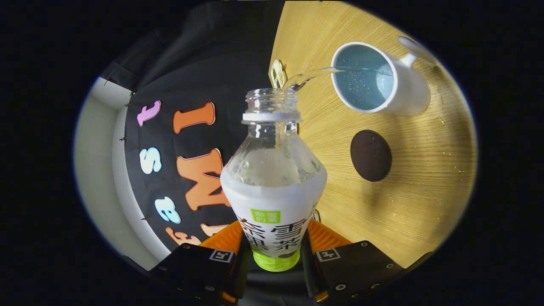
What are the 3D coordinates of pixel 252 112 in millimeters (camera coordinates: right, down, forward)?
(-12, -28, 68)

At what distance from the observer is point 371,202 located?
8.60 inches

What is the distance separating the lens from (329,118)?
0.311m

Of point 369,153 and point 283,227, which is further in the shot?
point 369,153

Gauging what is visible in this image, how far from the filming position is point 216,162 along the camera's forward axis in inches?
27.99

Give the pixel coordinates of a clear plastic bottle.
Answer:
(273,178)

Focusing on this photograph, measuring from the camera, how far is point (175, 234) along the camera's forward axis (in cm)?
66.3

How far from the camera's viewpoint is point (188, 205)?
68.4cm

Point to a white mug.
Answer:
(382, 78)

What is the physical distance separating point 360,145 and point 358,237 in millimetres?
269

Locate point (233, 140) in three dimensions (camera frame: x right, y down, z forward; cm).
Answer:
(-22.9, -11.3, 72.7)

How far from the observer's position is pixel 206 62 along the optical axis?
74.1 cm

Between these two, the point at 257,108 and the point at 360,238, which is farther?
the point at 360,238

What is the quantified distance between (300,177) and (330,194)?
367 millimetres

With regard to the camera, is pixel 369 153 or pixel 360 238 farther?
pixel 360 238

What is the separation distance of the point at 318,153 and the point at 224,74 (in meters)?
0.882

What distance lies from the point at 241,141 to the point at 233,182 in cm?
69.2

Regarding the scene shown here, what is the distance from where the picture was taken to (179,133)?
2.318ft

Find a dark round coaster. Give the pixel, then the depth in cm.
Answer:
(371, 155), 20.6 cm

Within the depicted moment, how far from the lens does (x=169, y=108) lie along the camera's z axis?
0.711 m
